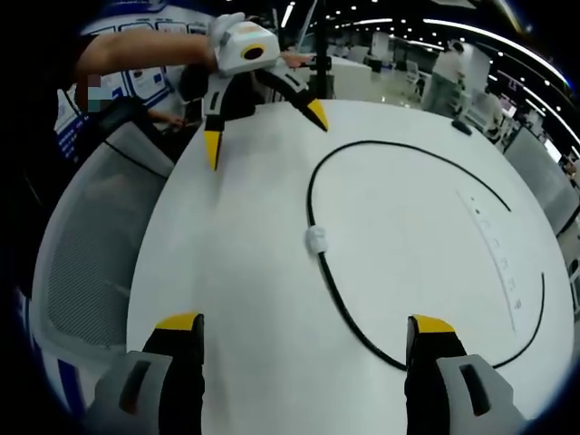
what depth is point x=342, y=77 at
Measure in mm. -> 1307 mm
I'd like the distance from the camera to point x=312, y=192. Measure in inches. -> 10.9 in
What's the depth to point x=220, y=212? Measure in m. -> 0.263 m
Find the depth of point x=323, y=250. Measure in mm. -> 214 mm
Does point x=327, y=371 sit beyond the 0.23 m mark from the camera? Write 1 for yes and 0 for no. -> 0
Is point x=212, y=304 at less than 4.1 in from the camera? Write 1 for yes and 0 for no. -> 0
